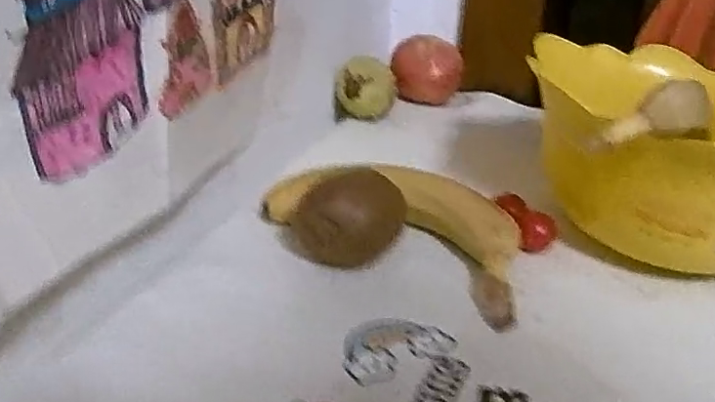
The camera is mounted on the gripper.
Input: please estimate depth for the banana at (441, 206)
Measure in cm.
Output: The banana at (441, 206) sits about 41.8 cm away.
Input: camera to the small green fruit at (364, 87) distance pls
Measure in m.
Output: Estimated at 0.572 m.
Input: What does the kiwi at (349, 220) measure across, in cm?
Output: Close to 6.0 cm.
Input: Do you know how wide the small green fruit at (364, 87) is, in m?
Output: It's about 0.051 m across.
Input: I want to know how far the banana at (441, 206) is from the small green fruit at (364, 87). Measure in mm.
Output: About 196 mm, straight-line.
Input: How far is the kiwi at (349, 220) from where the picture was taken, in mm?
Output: I'd say 371 mm.
